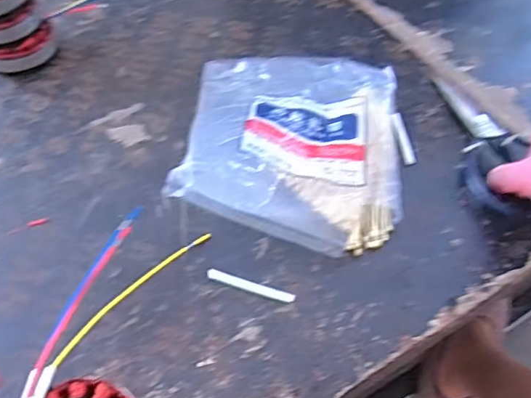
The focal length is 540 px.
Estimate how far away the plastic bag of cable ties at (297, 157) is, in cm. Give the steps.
Edge pixels: (165, 181), (401, 181)
Real size: about 22.3 cm
Size in the image = 401 - 165 = 236 px
Depth = focal length * real size / size in the image = 540 * 22.3 / 236 = 51.0 cm
